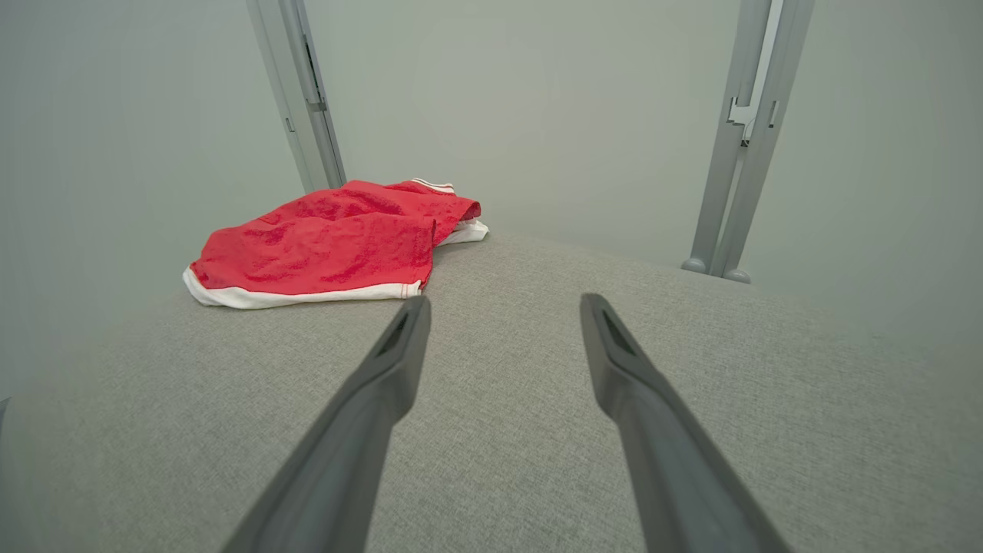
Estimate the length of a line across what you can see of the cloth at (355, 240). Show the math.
Real span ≈ 32.7 cm
Edges: (202, 252), (486, 231)
Span in the image = √((486 − 202)² + (252 − 231)²) = 285 px
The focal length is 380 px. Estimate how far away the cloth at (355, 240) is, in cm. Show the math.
Depth = focal length × real span ÷ span in the image = 380 × 32.7 ÷ 285 = 43.6 cm
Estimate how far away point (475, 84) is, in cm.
76.7
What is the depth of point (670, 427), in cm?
6.8
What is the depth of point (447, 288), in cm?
37.3
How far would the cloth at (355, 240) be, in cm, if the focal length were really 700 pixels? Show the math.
Depth = focal length × real span ÷ span in the image = 700 × 32.7 ÷ 285 = 80.3 cm
